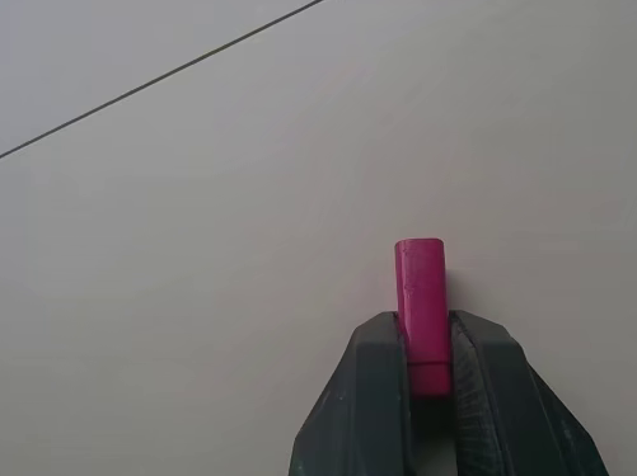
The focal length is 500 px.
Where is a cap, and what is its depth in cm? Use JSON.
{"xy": [424, 295], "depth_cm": 9.4}
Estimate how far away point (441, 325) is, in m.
0.09
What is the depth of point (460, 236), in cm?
11.1
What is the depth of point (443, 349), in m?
0.09
